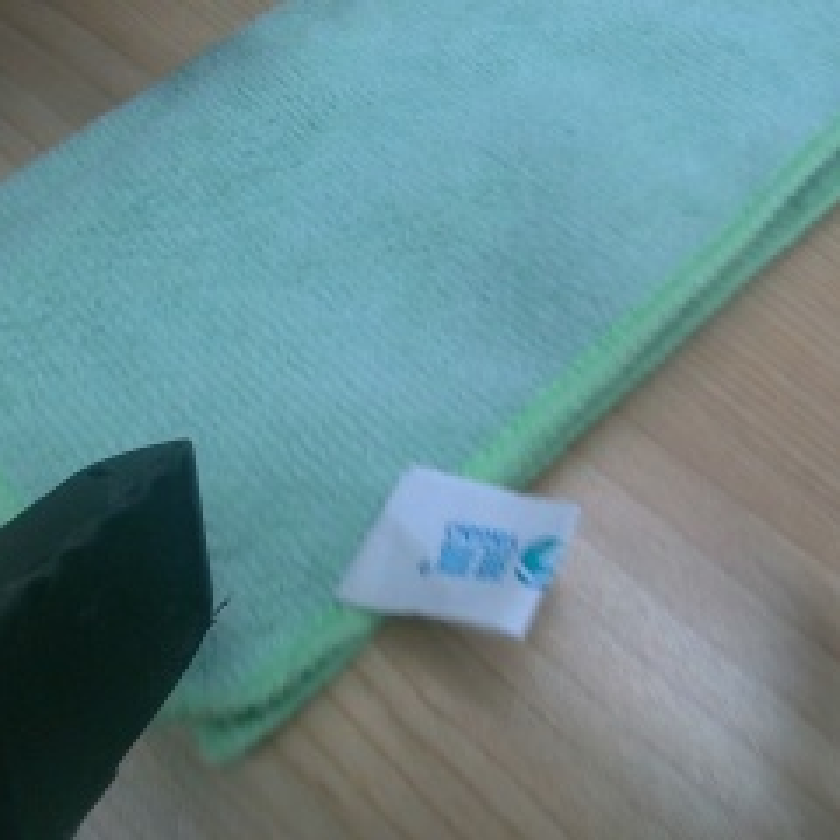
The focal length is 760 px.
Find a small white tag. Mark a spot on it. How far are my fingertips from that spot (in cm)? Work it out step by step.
Where the fingertips would meet: at (570, 463), depth ~ 11.2 cm
Small white tag: at (456, 561), depth ~ 10.6 cm
Ahead = object depth - fingertip depth = 10.6 - 11.2 = -0.6 cm
Right of the fingertips ~ -1.6 cm
Down from the fingertips ~ 1.3 cm
Straight-line distance = sqrt(ahead**2 + right**2 + down**2) = sqrt((-0.6)**2 + (-1.6)**2 + 1.3**2) = 2.1 cm
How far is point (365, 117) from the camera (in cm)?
16.7
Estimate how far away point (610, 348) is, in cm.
13.8
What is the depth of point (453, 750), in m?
0.11
